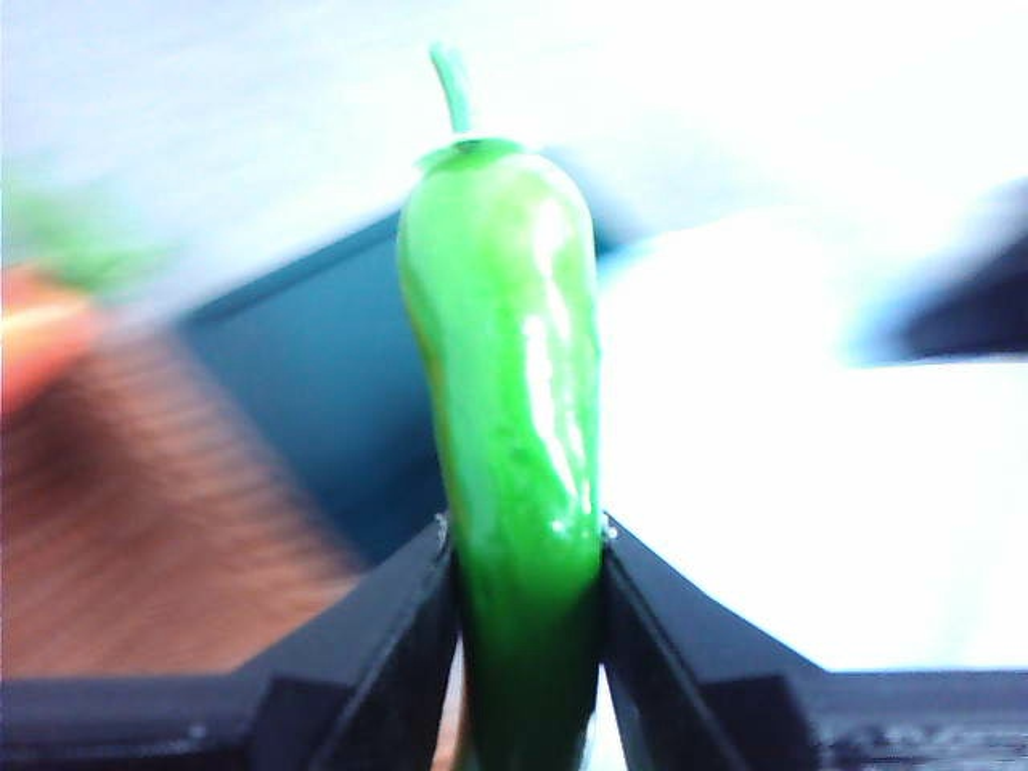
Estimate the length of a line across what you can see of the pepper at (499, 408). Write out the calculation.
True span ≈ 2.6 cm
Edge pixels: (432, 411), (596, 404)
Span in the image = √((596 - 432)² + (411 - 404)²) = 164 px
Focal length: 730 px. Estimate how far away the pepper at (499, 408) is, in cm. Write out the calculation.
Distance from the camera = focal length · true span / span in the image = 730 · 2.6 / 164 = 11.6 cm
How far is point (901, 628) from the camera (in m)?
0.39
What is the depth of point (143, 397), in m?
0.29
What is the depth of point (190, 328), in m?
0.36
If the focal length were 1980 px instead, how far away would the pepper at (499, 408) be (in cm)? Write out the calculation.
Distance from the camera = focal length · true span / span in the image = 1980 · 2.6 / 164 = 31.4 cm
